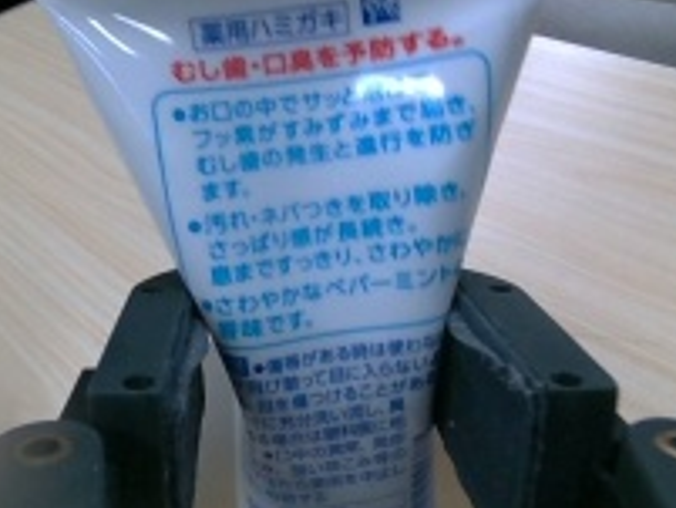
1. I'd like to know the distance between the spot at 250,193 and the spot at 674,331. Measure in millimetres. Number only.
226
2. Estimate how far from the lens the spot at 287,486 is. Measure in millimetres. Number only.
95
3. Locate the toothpaste tube and estimate the distance from the camera (millimetres).
317,166, 82 millimetres
